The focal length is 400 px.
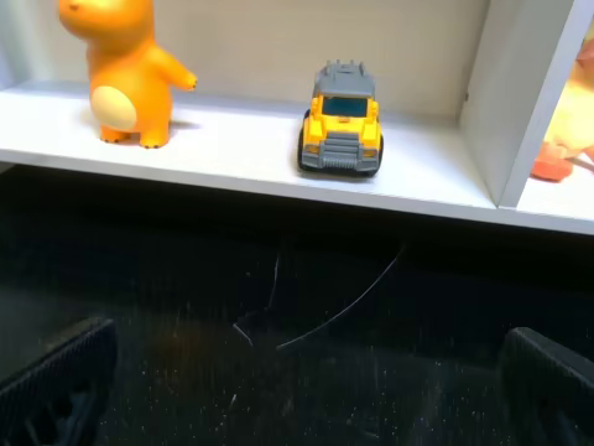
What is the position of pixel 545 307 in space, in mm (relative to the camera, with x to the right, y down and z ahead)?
(203, 69, 329)

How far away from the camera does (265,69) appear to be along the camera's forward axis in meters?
0.455

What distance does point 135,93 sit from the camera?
31.2 centimetres

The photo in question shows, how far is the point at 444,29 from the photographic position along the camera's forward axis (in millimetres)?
405

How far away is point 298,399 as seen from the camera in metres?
0.251

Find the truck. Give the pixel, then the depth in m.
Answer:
(340, 118), 0.290 m

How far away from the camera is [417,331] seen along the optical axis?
30.3 cm

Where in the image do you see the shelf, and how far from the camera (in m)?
(210, 156), 0.336 m

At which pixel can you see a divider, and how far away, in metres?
(525, 100), 0.266 metres

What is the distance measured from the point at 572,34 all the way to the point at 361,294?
22.2 cm

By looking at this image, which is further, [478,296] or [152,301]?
[478,296]

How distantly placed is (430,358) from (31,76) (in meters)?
0.566

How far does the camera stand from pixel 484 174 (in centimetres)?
32.3

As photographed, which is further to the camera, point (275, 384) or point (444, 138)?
point (444, 138)

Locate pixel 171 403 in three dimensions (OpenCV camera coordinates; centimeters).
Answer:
(-7.8, 11.2, 24.5)

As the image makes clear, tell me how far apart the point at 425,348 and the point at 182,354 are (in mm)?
172

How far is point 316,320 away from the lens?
0.308 metres

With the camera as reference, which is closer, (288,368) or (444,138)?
(288,368)

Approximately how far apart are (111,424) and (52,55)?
464mm

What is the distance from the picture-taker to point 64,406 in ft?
0.261
